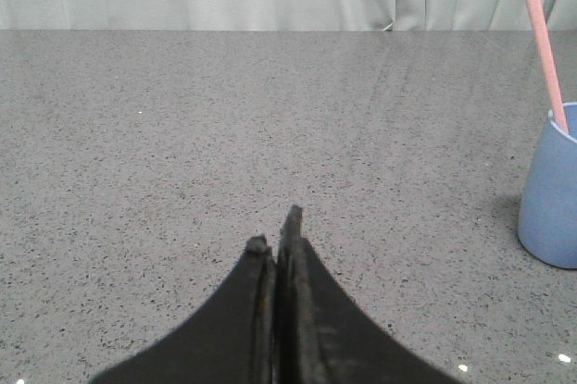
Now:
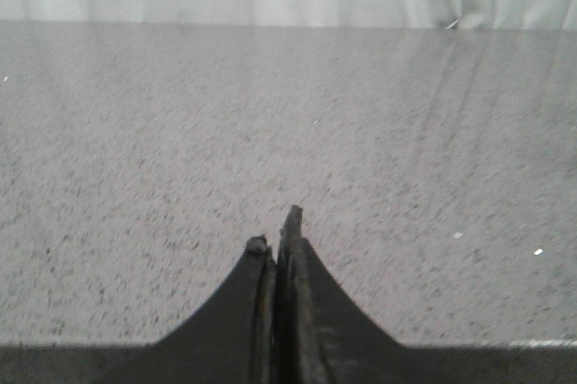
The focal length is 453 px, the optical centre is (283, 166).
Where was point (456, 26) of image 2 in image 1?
[391, 28]
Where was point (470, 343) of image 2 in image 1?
out of view
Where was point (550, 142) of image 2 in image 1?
[467, 182]
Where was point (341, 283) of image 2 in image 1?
hidden
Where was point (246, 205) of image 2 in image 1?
[183, 284]
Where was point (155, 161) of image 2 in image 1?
[90, 231]
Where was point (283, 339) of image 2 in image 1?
on the gripper
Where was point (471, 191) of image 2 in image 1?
[394, 248]
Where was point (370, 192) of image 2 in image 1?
hidden
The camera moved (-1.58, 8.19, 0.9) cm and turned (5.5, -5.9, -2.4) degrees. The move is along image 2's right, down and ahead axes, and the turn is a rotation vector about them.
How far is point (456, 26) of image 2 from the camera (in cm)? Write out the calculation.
In image 1: (391, 28)
Lens distortion: small
Without the rotation = (391, 28) rotated by (-5.5, 5.9, 2.4) degrees = (443, 76)
Parallax in y = 76 - 26 = 50 px
Pixels from centre = 76 - 166 = -90 px
Depth = (focal length · move down - pixels from centre · move ahead) / parallax = (453 · 8.19 - (-90) · 0.9) / 50 = (3710.07 - (-81)) / 50 = 3791.07 / 50 = 75.8 cm
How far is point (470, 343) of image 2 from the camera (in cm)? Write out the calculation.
In image 1: out of view, so can't triangulate
Depth ≈ 20.7 cm
